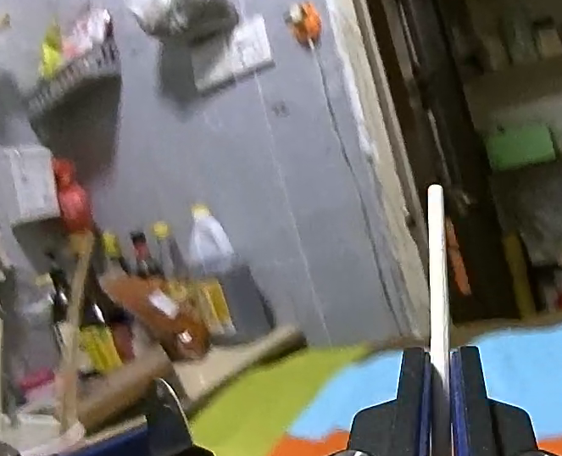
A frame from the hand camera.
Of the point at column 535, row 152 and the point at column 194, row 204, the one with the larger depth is the point at column 535, row 152.
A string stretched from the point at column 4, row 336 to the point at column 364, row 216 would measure 0.775 m.
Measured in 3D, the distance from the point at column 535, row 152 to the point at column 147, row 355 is 1.510 m.
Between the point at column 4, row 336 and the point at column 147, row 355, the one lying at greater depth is the point at column 4, row 336.
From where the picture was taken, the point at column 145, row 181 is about 1.083 m away.
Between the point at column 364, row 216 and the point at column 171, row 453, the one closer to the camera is the point at column 171, row 453.
